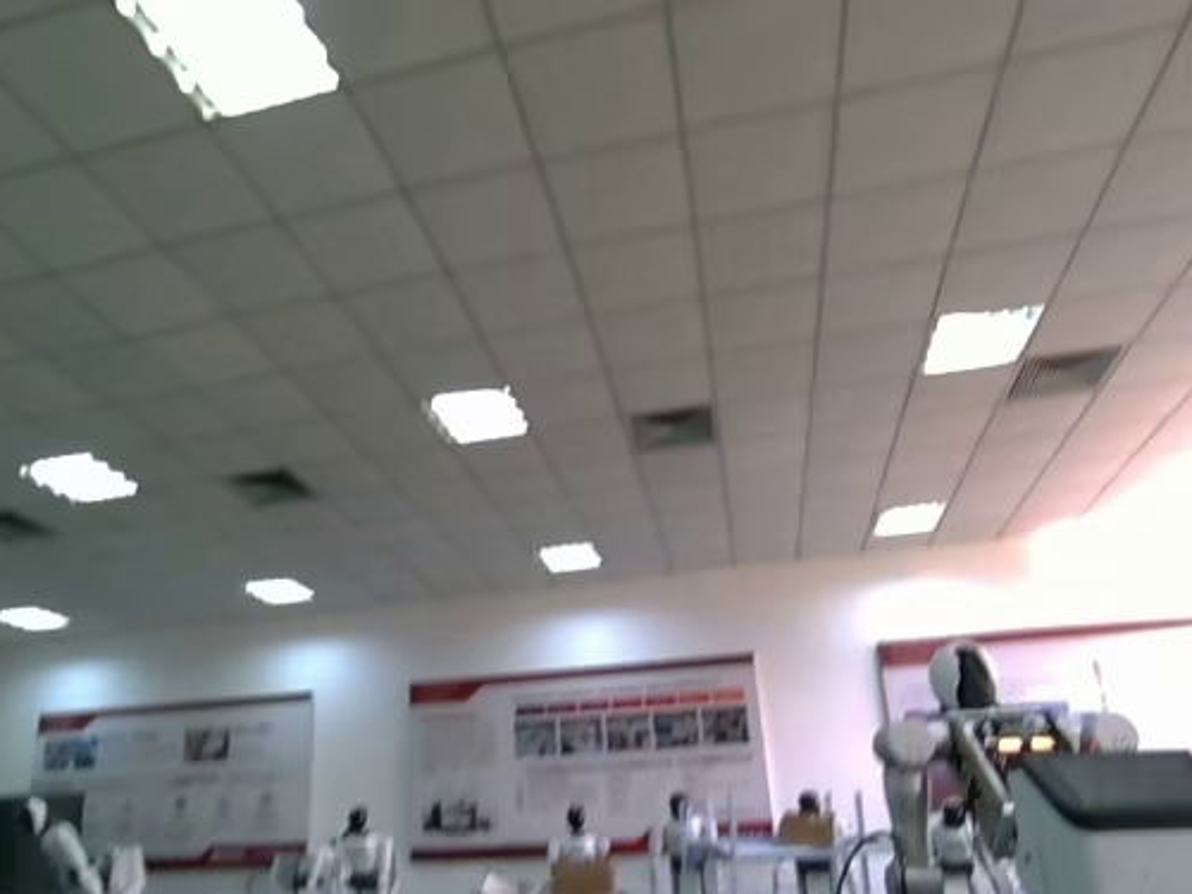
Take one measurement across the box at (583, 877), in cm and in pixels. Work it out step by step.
True size ≈ 20.5 cm
Opposite edges: (551, 877), (613, 877)
Size in pixels = 613 - 551 = 62 px
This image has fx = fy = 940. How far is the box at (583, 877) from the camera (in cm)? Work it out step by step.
Distance = focal length × true size / size in pixels = 940 × 20.5 / 62 = 310.8 cm
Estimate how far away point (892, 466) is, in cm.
315.0
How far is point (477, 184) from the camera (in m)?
2.00
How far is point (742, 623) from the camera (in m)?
3.90
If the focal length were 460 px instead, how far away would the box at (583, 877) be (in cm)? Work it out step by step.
Distance = focal length × true size / size in pixels = 460 × 20.5 / 62 = 152.1 cm
